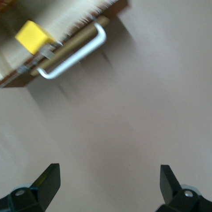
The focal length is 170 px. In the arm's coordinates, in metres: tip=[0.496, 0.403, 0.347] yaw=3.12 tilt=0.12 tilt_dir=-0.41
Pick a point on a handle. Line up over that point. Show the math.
Handle: at (75, 55)
Where the gripper would land: (132, 118)
Error right in the image ~ -0.106 m
Error up in the image ~ 0.154 m
Image right, in the arm's axes = (cos(yaw), sin(yaw)) = (cos(3.12), sin(3.12)) = (-1.000, 0.022)
Image up, in the arm's axes = (-sin(yaw), cos(yaw)) = (-0.022, -1.000)
Move = error right * image right + error up * image up = -0.106 * (-1.000, 0.022) + 0.154 * (-0.022, -1.000) = (0.103, -0.156) m
Target = tip + move = (0.496, 0.403) + (0.103, -0.156) = (0.599, 0.247) m
Length of the move = sqrt(0.103**2 + (-0.156)**2) = 0.187 m
Lined up already (within 0.02 m)? 0.187 >= 0.02, so no
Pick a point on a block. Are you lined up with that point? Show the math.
Block: at (33, 36)
Where the gripper would land: (132, 118)
Error right in the image ~ -0.188 m
Error up in the image ~ 0.192 m
Image right, in the arm's axes = (cos(yaw), sin(yaw)) = (cos(3.12), sin(3.12)) = (-1.000, 0.022)
Image up, in the arm's axes = (-sin(yaw), cos(yaw)) = (-0.022, -1.000)
Move = error right * image right + error up * image up = -0.188 * (-1.000, 0.022) + 0.192 * (-0.022, -1.000) = (0.184, -0.196) m
Target = tip + move = (0.496, 0.403) + (0.184, -0.196) = (0.680, 0.207) m
Length of the move = sqrt(0.184**2 + (-0.196)**2) = 0.269 m
Lined up (within 0.02 m)? 0.269 >= 0.02, so no
